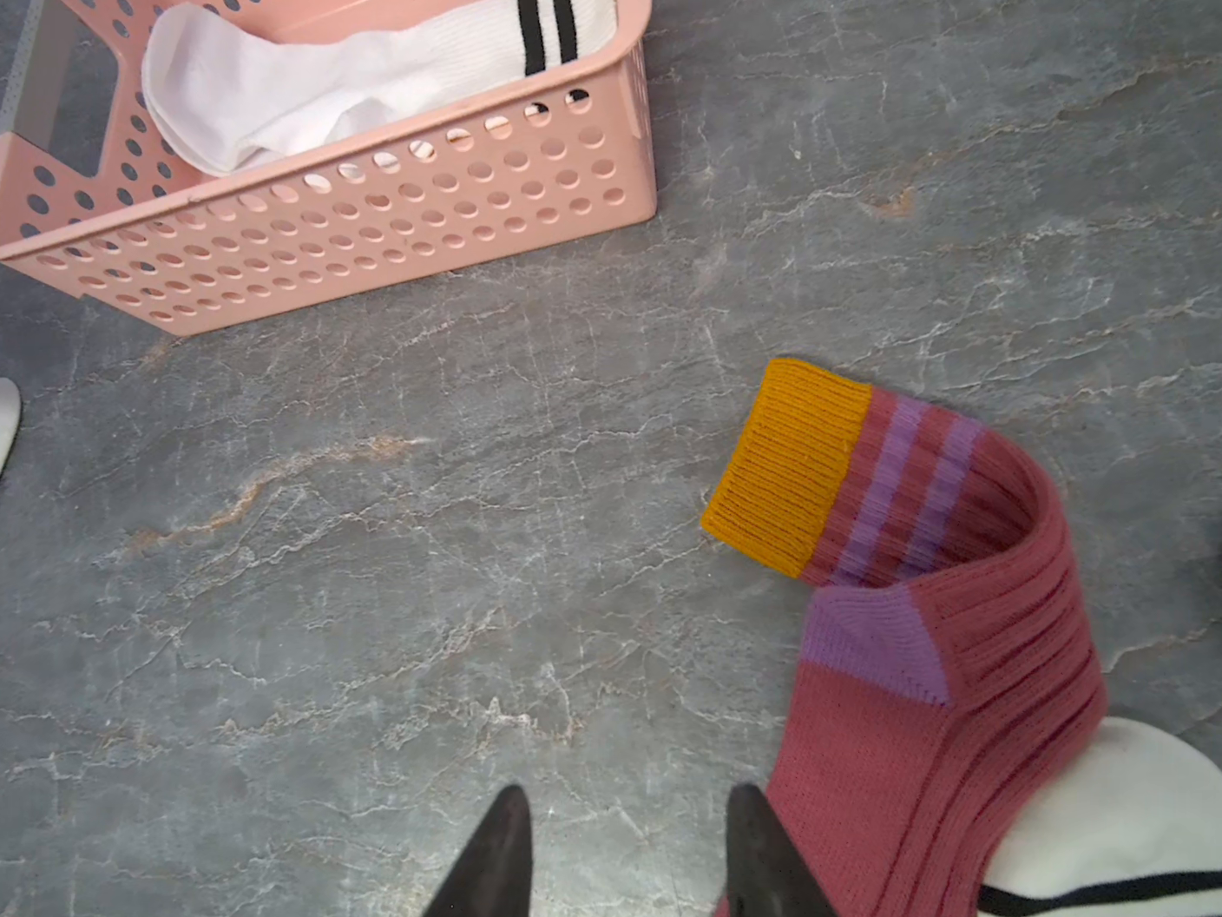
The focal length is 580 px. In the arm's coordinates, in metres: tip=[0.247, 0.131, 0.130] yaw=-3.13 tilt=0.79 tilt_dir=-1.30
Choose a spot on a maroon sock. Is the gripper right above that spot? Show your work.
Maroon sock: pixel (949, 705)
Where the gripper would land: (710, 748)
Error right in the image ≈ 0.076 m
Error up in the image ≈ 0.014 m
Image right, in the arm's axes = (cos(yaw), sin(yaw)) = (cos(-3.13), sin(-3.13)) = (-1.000, -0.012)
Image up, in the arm's axes = (-sin(yaw), cos(yaw)) = (0.012, -1.000)
Move = error right × image right + error up × image up = 0.076 × (-1.000, -0.012) + 0.014 × (0.012, -1.000) = (-0.076, -0.015) m
Target = tip + move = (0.247, 0.131) + (-0.076, -0.015) = (0.171, 0.116) m
Distance to move = √((-0.076)² + (-0.015)²) = 0.077 m
Lined up (within 0.02 m)? 0.077 ≥ 0.02, so no
